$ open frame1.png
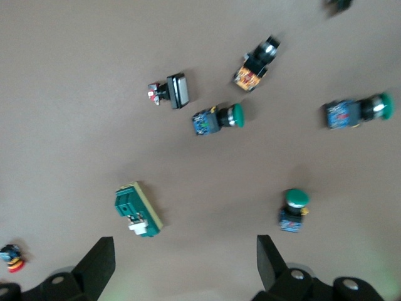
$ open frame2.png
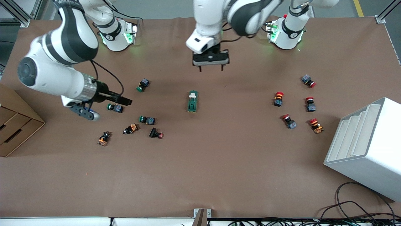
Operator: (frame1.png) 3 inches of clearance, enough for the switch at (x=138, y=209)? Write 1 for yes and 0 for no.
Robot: 1
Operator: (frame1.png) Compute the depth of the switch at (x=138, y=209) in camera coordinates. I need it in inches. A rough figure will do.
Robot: 19 inches, roughly.
